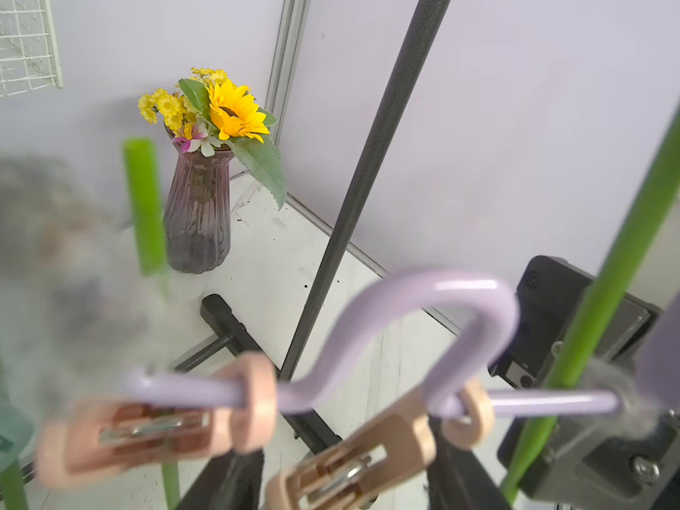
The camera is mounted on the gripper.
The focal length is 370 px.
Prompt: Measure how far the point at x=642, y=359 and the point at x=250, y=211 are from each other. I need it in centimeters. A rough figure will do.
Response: 67

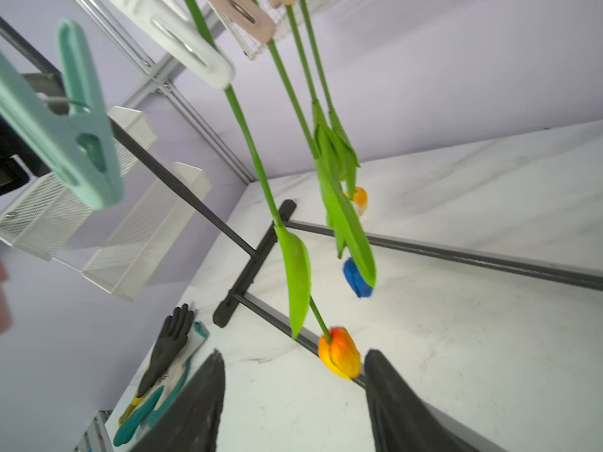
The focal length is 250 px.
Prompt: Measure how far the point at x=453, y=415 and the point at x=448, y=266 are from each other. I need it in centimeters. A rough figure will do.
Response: 16

